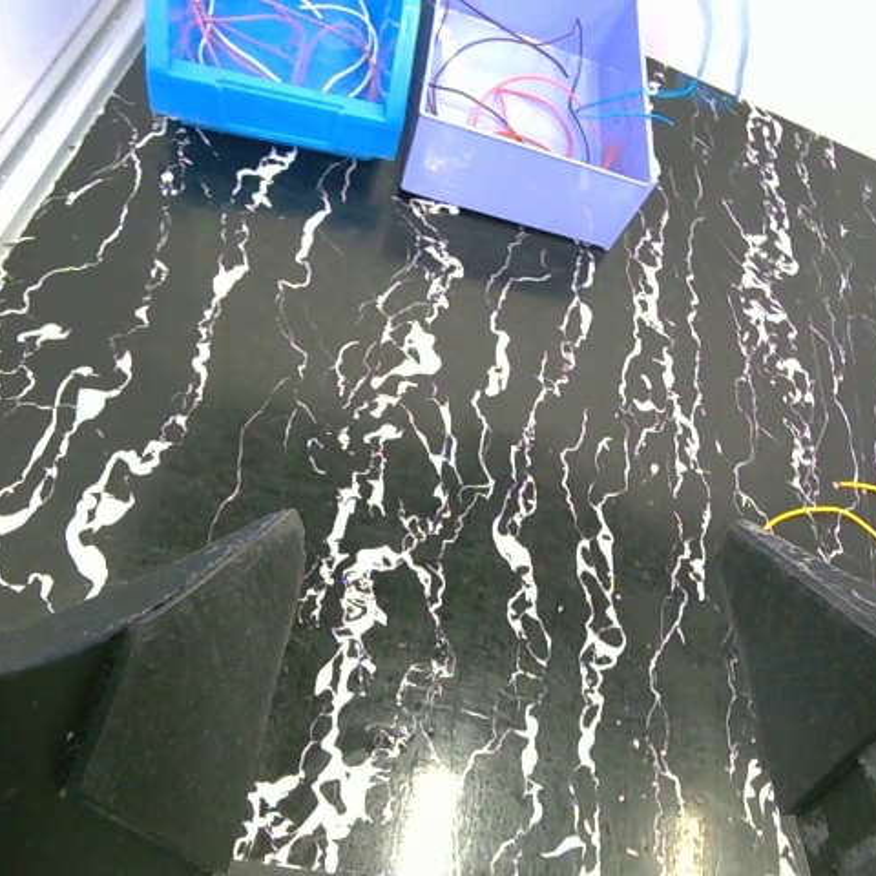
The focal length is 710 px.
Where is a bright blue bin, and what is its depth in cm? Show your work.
Pixel: (212, 72)
Edges: (148, 79), (409, 79)
Apparent size = 409 - 148 = 261 px
Physical size: about 15.4 cm
Distance = focal length * physical size / apparent size = 710 * 15.4 / 261 = 41.9 cm
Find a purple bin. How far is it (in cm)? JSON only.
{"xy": [572, 174], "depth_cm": 48.6}
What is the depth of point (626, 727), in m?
0.403
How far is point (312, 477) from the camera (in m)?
0.401
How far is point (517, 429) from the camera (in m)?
0.460
